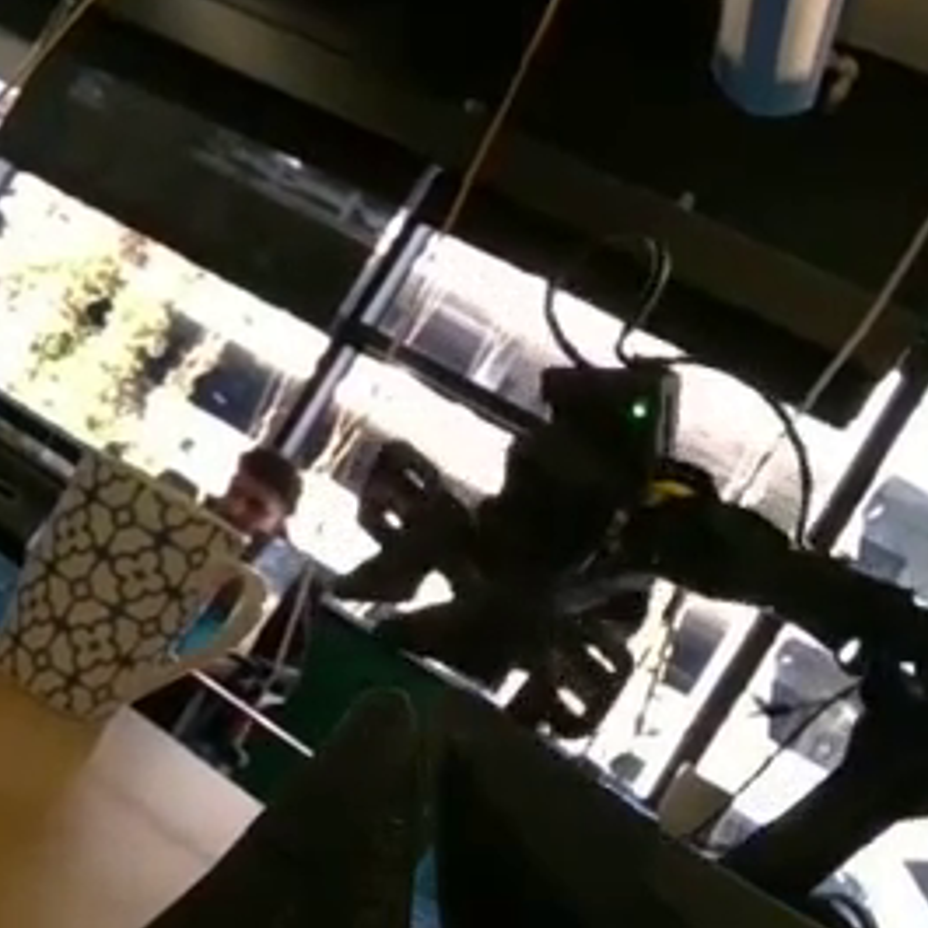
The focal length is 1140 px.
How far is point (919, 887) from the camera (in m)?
2.916
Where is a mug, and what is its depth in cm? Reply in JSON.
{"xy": [131, 555], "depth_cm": 48.6}
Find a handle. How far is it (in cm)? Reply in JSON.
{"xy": [222, 572], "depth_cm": 49.6}
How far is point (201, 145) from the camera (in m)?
3.505
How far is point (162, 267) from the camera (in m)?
3.565
